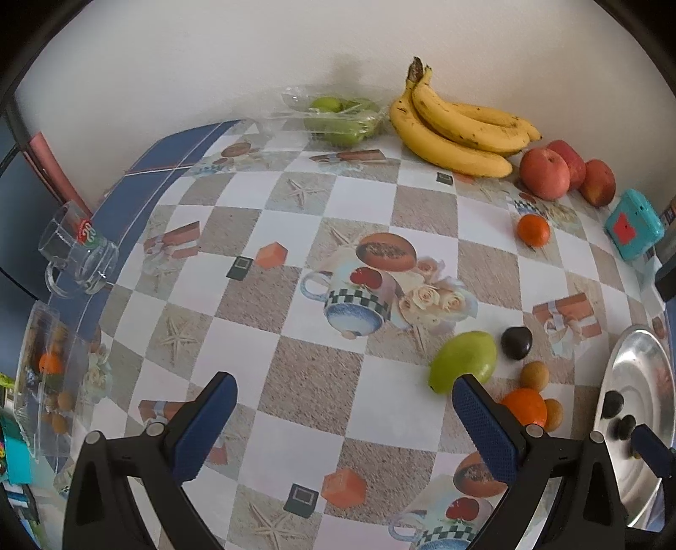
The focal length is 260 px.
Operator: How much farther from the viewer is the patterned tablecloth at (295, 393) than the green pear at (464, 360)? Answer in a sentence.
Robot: It's 3.0 cm deeper.
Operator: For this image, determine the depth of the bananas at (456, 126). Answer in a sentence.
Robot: The camera is 23.3 cm from the bananas at (456, 126).
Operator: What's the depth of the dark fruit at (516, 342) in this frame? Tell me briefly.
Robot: Around 16.5 cm.
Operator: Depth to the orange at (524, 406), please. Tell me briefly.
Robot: Approximately 13.1 cm.
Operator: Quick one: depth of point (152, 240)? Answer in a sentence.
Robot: The camera is 26.1 cm from point (152, 240).
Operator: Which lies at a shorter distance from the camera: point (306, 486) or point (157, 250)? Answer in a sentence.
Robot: I'd say point (306, 486).
